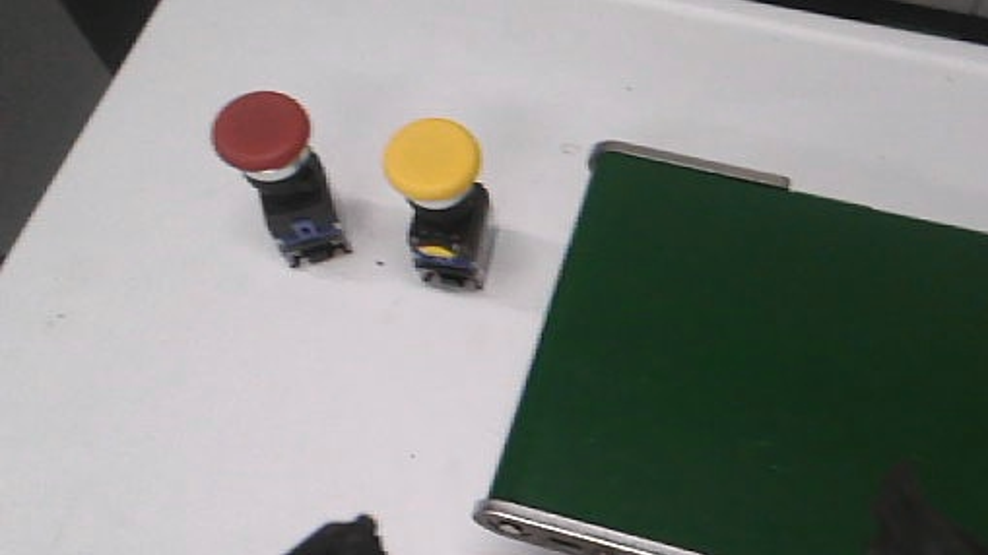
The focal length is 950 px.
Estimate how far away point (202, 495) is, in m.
0.390
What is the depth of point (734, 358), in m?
0.343
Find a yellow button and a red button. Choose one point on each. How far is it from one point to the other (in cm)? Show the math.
Yellow button: at (433, 158), depth ≈ 37.1 cm
Red button: at (261, 130), depth ≈ 37.6 cm
Gap in the image plane ≈ 6.9 cm
Depth gap = 37.6 − 37.1 = 0.5 cm
Total distance = √(gap in the image plane² + depth gap²) = √(6.9² + 0.5²) = 6.9 cm
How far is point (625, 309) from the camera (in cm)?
35.2
